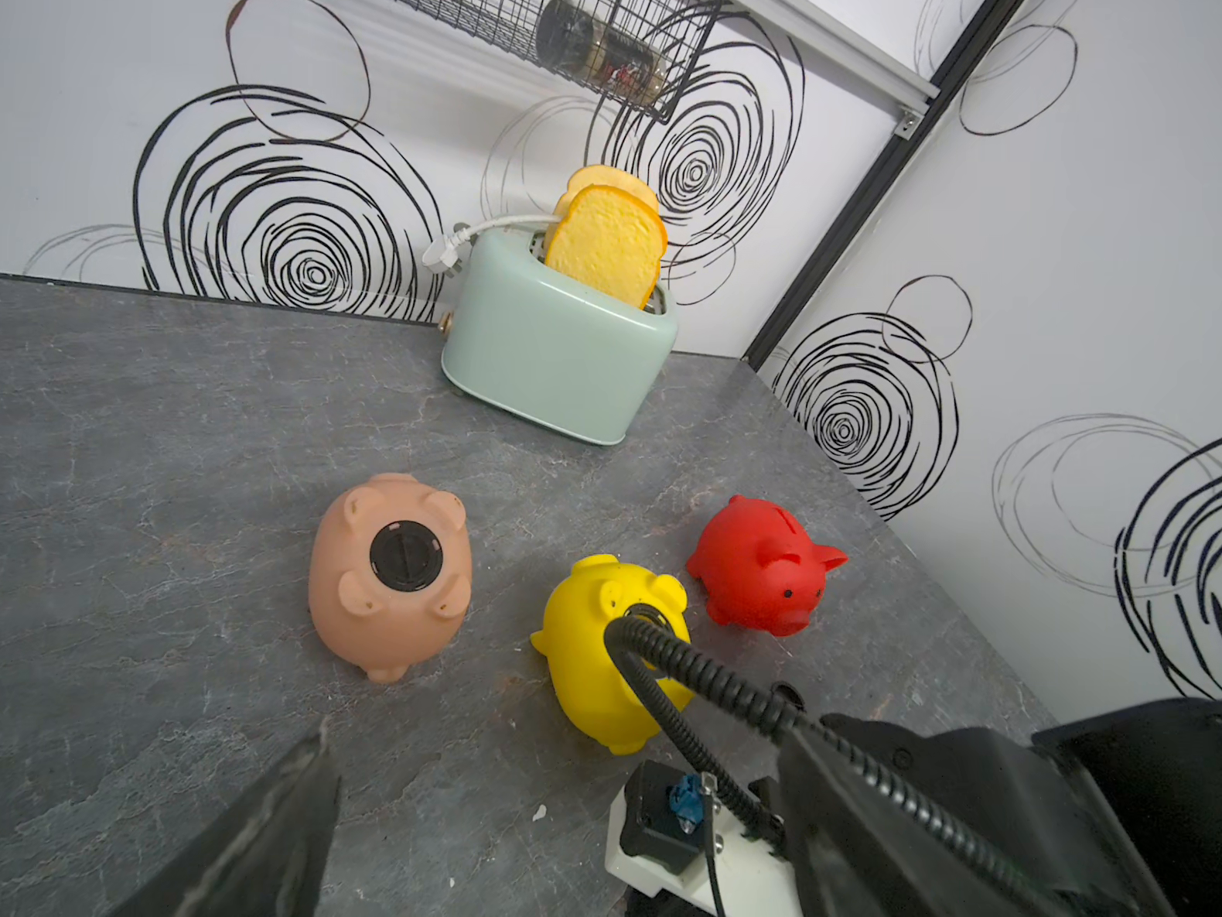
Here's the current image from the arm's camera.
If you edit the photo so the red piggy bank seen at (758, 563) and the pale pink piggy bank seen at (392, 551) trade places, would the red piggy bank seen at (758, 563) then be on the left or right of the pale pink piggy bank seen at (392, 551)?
left
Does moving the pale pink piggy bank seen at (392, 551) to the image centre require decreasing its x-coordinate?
no
